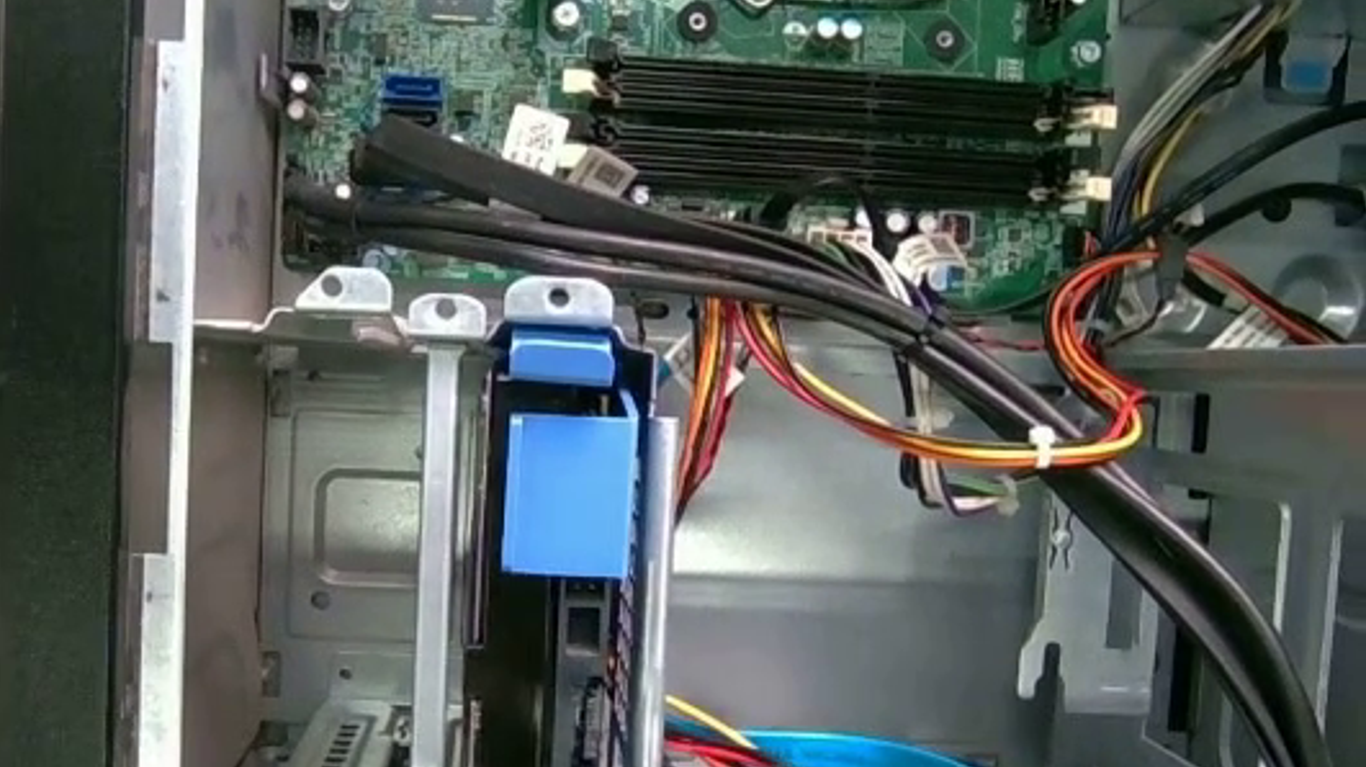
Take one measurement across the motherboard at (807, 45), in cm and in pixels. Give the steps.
Real size ≈ 24.3 cm
Opposite edges: (286, 31), (1101, 54)
Apparent size = √((1101 - 286)² + (54 - 31)²) = 815 px
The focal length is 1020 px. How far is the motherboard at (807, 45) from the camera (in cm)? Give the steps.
Distance from the camera = focal length · real size / apparent size = 1020 · 24.3 / 815 = 30.4 cm
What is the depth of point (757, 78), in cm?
29.7
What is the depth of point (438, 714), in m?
0.170
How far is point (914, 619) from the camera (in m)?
0.331
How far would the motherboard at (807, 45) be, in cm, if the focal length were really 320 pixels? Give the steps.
Distance from the camera = focal length · real size / apparent size = 320 · 24.3 / 815 = 9.5 cm
